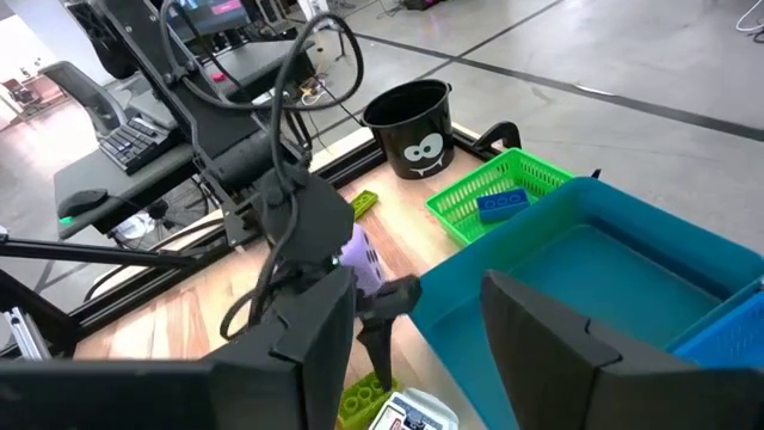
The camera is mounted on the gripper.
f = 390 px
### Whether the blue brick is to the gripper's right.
yep

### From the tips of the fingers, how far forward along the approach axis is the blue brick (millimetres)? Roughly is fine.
369mm

